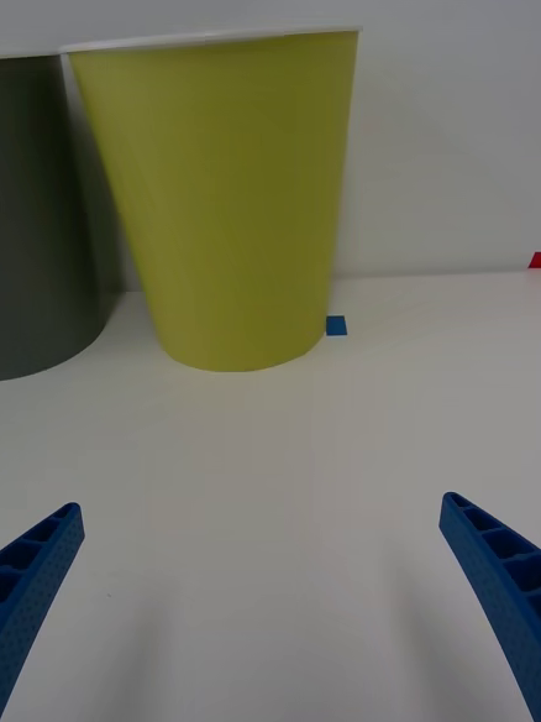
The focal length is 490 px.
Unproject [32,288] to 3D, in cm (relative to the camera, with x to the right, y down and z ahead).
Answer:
(-18.9, -5.7, 38.2)

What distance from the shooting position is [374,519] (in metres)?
0.27

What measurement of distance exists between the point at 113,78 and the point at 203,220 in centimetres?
9.4

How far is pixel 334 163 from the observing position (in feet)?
1.14

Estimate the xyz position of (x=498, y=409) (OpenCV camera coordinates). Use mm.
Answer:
(159, 34, 341)

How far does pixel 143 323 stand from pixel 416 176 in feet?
1.01

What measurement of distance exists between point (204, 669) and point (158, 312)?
0.27 m

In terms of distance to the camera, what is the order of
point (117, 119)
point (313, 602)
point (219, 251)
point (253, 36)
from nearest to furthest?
point (313, 602) < point (253, 36) < point (117, 119) < point (219, 251)

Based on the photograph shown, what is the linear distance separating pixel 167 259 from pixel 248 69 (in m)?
0.13

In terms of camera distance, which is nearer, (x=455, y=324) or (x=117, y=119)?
(x=117, y=119)

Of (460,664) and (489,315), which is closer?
(460,664)

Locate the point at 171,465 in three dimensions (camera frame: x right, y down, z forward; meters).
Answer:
(-0.064, 0.067, 0.310)

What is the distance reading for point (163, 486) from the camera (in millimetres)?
295

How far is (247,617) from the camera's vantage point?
22.1cm

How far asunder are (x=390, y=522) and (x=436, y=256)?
360 mm

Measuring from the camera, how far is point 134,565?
24.8 centimetres

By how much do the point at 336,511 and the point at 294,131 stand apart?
0.748 feet

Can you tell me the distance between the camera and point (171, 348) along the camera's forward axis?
415 mm

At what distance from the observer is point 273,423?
1.120 feet

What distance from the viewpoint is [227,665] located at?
0.666 ft

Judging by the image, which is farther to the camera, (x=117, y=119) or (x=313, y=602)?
(x=117, y=119)

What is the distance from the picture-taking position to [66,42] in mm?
424

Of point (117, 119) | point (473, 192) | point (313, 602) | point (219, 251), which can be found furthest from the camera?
point (473, 192)
